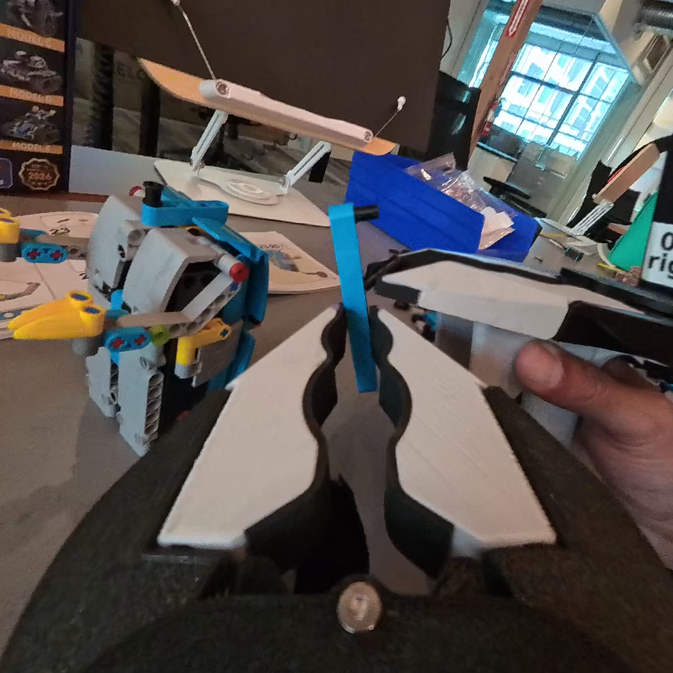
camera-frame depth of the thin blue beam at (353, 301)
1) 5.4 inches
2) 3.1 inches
1
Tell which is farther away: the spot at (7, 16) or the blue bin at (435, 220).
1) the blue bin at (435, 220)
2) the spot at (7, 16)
1
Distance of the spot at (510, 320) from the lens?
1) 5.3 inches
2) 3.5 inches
1
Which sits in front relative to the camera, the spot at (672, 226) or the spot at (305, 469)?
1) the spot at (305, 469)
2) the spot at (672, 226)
1
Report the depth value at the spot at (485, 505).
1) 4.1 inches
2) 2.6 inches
2
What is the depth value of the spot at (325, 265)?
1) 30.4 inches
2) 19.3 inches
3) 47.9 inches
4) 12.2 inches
2
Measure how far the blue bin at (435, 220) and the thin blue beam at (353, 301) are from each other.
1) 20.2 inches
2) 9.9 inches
1
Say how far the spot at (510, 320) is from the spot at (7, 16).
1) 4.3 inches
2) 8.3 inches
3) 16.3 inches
3
